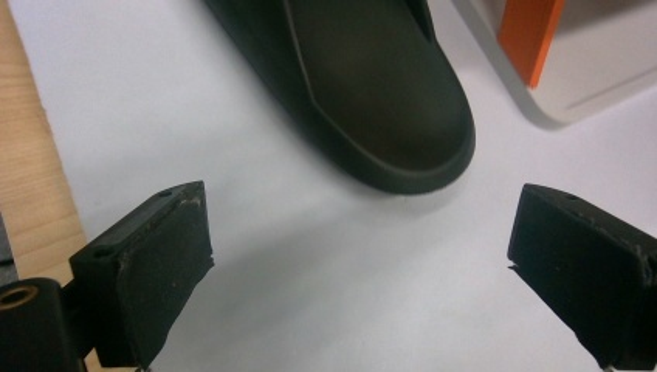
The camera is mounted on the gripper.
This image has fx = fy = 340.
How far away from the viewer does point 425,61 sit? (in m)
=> ~0.197 m
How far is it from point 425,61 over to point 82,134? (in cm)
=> ~18.5 cm
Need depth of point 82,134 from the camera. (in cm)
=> ~16.1 cm
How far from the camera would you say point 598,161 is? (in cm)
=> ~21.5 cm
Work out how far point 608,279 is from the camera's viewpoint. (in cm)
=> ~6.7 cm
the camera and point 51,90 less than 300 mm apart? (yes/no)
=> yes
